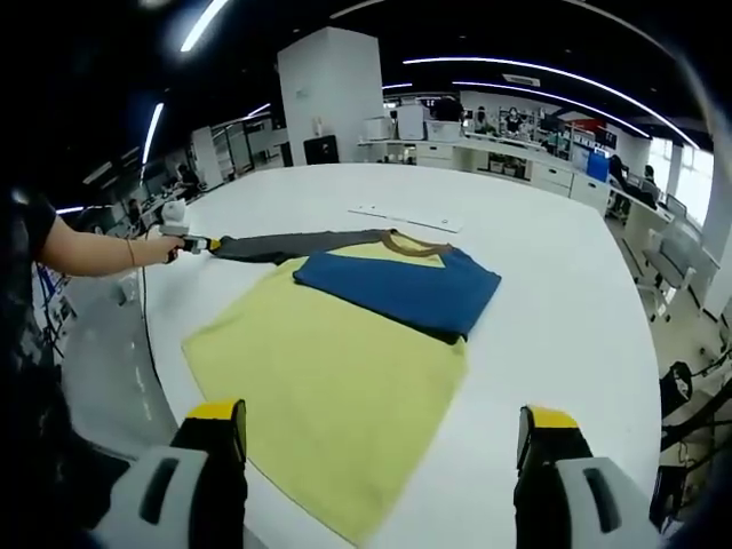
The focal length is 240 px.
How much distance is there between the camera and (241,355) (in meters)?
0.277

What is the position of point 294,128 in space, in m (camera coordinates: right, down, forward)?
(-1.122, -2.230, 2.562)

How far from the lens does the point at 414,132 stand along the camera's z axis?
2.039 meters

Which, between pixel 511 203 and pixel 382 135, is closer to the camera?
pixel 511 203

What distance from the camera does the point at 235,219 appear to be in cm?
72.2

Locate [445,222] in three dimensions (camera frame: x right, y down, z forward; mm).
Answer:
(152, -160, 511)

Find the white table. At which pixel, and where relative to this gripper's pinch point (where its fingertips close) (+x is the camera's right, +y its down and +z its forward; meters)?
[549,309], offset (0.234, -0.033, 0.154)

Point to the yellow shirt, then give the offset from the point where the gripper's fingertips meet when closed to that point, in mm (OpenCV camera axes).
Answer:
(332,389), offset (-59, 45, 108)

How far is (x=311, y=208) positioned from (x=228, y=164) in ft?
18.547

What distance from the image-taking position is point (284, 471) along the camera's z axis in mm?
168

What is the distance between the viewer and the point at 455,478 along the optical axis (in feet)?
0.507

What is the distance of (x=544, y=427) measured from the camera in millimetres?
70

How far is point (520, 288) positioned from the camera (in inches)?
12.83

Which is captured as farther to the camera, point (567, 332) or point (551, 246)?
point (551, 246)

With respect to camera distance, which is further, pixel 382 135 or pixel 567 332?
pixel 382 135

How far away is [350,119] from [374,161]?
66.9 centimetres

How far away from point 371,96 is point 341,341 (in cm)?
356.9

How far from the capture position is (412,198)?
0.640 meters

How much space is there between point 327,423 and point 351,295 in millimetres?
181
